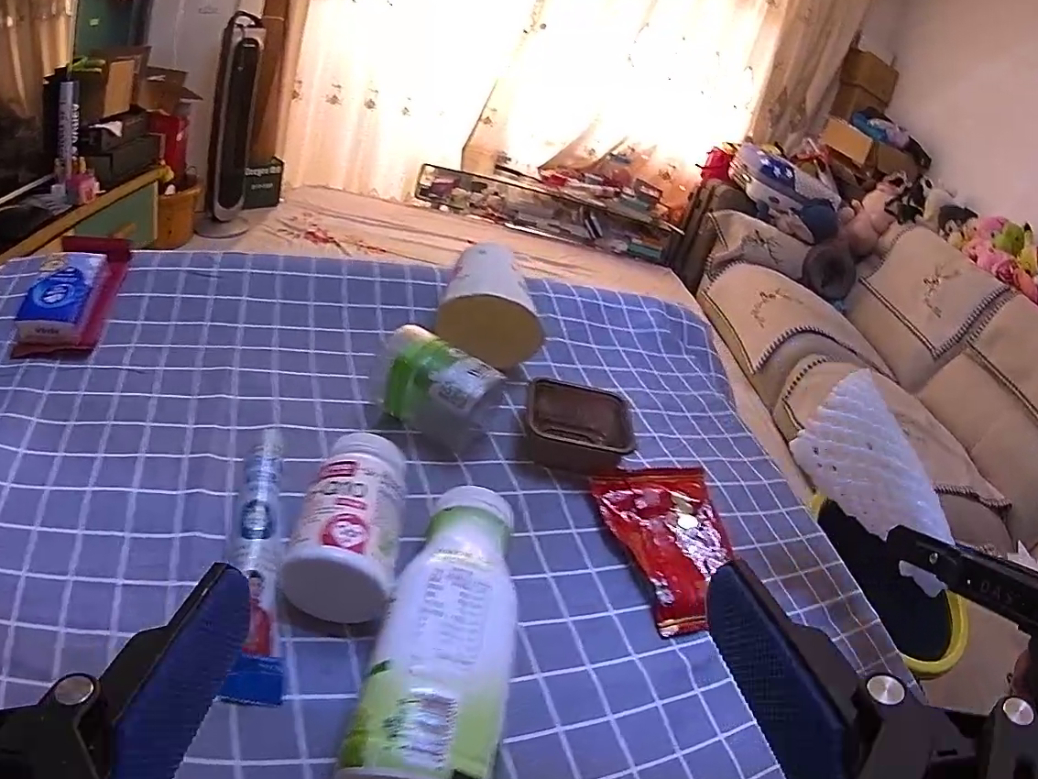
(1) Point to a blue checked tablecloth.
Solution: (65,491)
